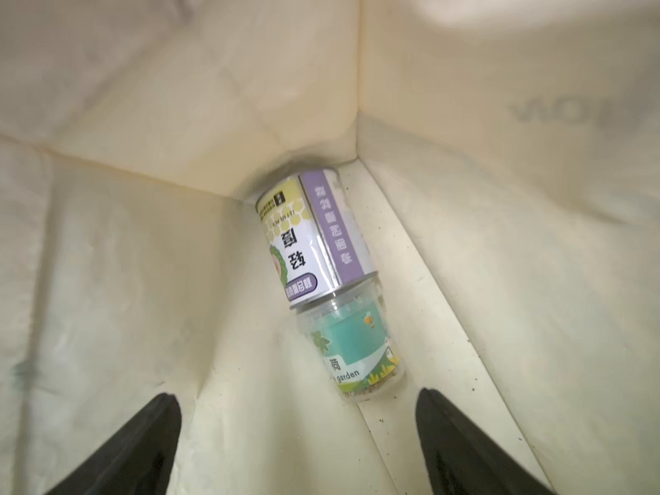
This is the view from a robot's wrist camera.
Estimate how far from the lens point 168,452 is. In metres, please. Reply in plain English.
From the viewpoint of this photo, point 168,452 is 0.08 m away.

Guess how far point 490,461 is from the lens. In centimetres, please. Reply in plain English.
Point 490,461 sits 7 cm from the camera.

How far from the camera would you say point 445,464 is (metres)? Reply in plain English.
Seen from the camera, point 445,464 lies at a depth of 0.08 m.

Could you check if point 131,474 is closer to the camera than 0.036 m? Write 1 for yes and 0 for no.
0

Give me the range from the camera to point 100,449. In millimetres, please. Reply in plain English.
Point 100,449 appears at a camera distance of 62 mm.

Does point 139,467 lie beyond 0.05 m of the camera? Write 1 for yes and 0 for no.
1

